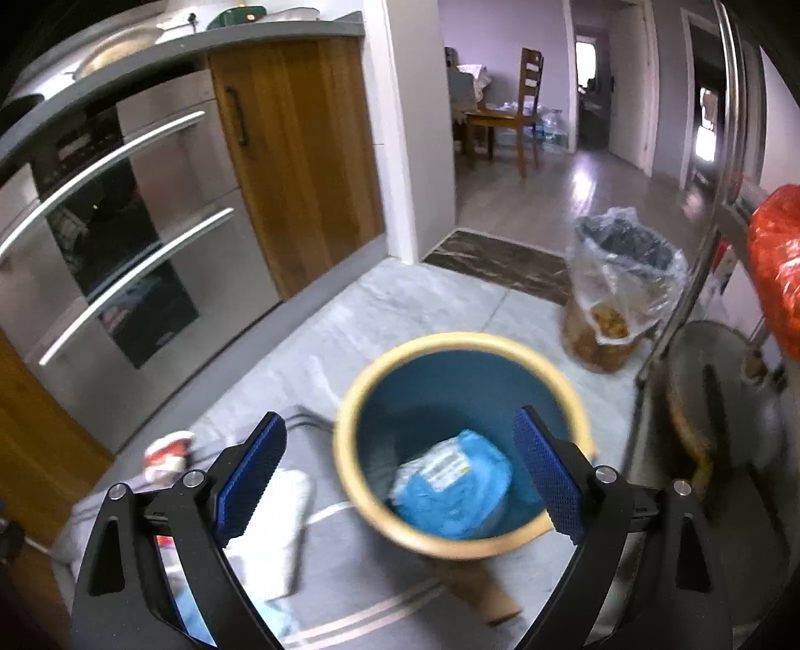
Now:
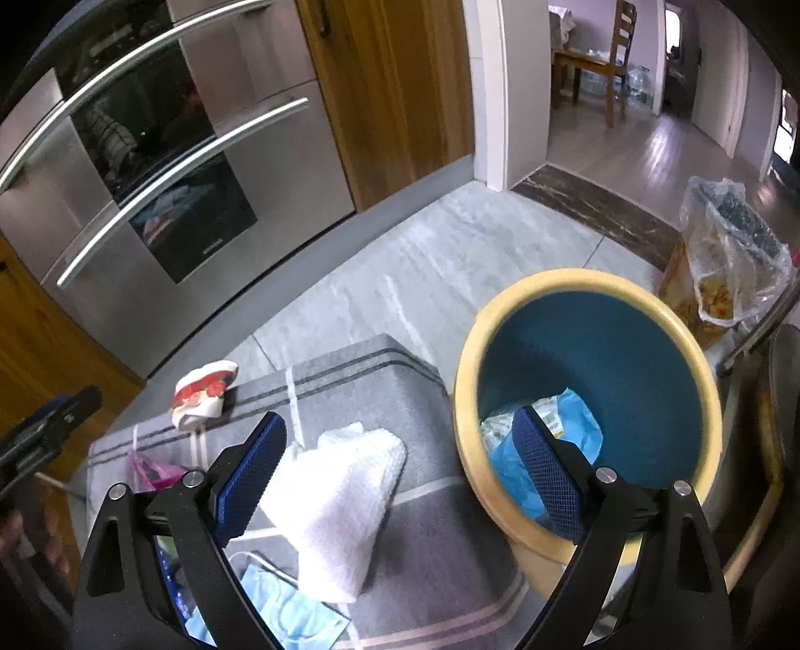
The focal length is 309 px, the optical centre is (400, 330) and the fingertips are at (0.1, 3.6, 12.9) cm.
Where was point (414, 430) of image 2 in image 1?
[320, 470]
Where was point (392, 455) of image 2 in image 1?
[302, 487]
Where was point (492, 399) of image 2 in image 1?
[386, 448]
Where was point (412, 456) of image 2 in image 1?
[319, 488]
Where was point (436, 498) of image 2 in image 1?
[340, 517]
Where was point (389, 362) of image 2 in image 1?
[299, 424]
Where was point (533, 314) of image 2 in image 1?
[403, 377]
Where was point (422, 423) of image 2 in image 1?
[326, 465]
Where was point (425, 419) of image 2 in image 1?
[327, 462]
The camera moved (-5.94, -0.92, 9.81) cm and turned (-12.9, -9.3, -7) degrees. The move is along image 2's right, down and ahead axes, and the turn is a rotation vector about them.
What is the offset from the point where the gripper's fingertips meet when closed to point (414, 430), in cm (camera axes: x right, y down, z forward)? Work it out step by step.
Same point in image 1: (320, 470)
Lens distortion: too large to triangulate
Depth ≈ 23.7 cm
Right of the camera ≈ 1.1 cm
Down from the camera ≈ 8.0 cm
From the fingertips = (right, down, depth) − fingertips = (1.1, 8.0, 23.7) − (0.1, 3.6, 12.9) = (1.0, 4.4, 10.8) cm
Between the fingers? no
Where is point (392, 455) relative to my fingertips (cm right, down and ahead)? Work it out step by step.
Same point in image 1: (302, 487)
Lens distortion: too large to triangulate
Depth ≈ 20.8 cm
Right of the camera ≈ -0.6 cm
Down from the camera ≈ 9.0 cm
From the fingertips = (right, down, depth) − fingertips = (-0.6, 9.0, 20.8) − (0.1, 3.6, 12.9) = (-0.7, 5.4, 7.9) cm
Between the fingers? no
